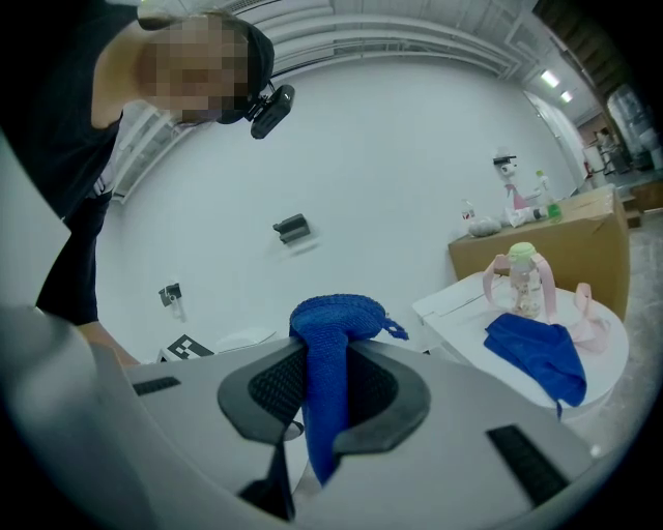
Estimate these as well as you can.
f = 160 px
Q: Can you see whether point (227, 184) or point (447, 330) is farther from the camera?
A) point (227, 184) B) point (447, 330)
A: A
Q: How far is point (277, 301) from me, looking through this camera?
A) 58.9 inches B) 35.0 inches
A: B
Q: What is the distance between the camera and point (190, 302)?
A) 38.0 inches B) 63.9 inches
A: A
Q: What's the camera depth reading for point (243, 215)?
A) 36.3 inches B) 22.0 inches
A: A
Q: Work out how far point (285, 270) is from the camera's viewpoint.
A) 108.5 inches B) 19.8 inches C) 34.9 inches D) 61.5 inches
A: C
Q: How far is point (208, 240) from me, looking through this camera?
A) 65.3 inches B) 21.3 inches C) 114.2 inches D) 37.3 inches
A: D
